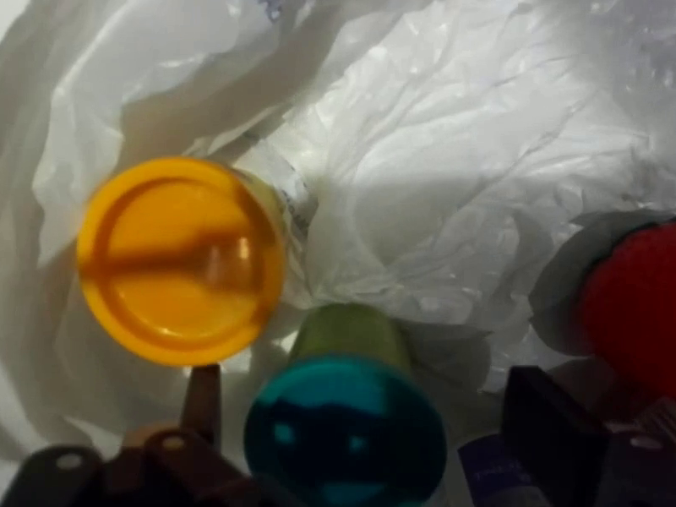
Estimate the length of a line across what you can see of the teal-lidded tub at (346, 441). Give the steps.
Physical size ~ 4.7 cm
Opposite edges: (281, 370), (443, 475)
Size in the image = sqrt((443 - 281)**2 + (475 - 370)**2) = 193 px
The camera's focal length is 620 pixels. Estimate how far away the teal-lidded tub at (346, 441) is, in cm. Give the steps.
Distance from the camera = focal length * physical size / size in the image = 620 * 4.7 / 193 = 15.1 cm
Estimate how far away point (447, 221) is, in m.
0.175
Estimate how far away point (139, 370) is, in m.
0.204
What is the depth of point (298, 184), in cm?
18.0
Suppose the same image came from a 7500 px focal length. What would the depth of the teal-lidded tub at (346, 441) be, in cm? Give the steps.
Distance from the camera = focal length * physical size / size in the image = 7500 * 4.7 / 193 = 182.6 cm
